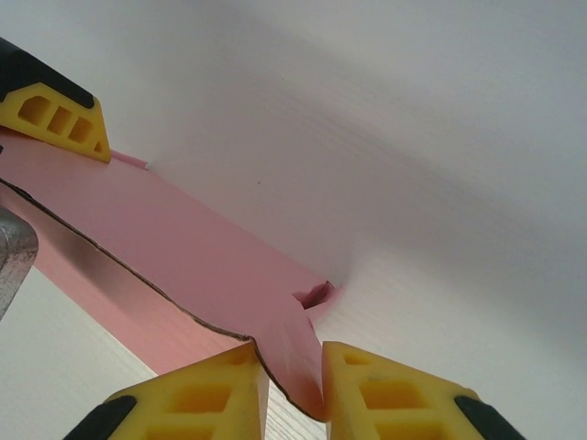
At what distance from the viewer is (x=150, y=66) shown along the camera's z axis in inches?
10.04

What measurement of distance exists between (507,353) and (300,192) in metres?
0.141

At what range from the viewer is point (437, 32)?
0.702ft

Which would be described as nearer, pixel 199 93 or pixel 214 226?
pixel 214 226

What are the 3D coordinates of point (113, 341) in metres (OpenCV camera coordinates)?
(-0.118, 0.079, 0.230)

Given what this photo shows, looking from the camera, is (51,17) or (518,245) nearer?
(518,245)

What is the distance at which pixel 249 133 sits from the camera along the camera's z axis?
232 mm

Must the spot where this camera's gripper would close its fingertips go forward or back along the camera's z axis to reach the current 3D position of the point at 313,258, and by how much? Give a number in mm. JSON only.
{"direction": "forward", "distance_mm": 119}

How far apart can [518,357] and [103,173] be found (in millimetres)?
220

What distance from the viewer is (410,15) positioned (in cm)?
21.9

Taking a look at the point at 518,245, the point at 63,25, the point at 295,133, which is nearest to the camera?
the point at 518,245

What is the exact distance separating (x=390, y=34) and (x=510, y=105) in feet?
0.272

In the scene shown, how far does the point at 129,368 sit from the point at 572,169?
0.282 m

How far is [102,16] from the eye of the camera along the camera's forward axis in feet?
0.889

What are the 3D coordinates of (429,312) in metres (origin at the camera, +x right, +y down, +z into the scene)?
(0.073, 0.050, 0.195)

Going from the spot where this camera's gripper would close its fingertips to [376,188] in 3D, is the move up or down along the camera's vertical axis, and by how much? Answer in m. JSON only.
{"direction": "up", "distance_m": 0.054}

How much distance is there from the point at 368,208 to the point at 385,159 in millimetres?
31

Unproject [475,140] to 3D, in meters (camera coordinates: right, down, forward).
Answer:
(0.102, -0.045, 0.201)

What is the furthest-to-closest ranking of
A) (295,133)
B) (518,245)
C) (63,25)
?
(63,25), (295,133), (518,245)

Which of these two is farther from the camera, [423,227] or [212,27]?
[212,27]

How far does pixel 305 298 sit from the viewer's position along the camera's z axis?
0.603 ft

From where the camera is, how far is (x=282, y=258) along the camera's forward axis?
212 mm

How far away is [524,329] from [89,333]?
0.260m

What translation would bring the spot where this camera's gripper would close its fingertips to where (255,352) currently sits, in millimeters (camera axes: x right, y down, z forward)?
(-10, -5, -11)

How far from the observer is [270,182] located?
0.224 m

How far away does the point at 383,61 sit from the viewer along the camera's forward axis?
0.718ft

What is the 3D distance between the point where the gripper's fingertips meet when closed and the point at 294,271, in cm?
11.0
